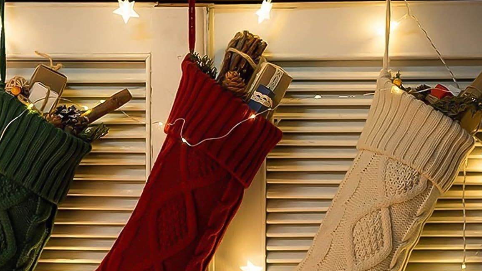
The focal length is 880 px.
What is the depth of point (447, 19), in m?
1.052
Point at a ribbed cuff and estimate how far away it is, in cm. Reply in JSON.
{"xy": [219, 121], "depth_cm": 98.4}
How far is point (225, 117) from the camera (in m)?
0.985
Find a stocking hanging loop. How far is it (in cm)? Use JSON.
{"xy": [2, 32], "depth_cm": 103.9}
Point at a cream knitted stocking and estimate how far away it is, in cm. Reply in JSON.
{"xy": [358, 268], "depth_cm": 98.0}
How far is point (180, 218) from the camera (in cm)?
99.3
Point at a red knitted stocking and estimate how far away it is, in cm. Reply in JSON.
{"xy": [165, 262], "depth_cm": 99.3}
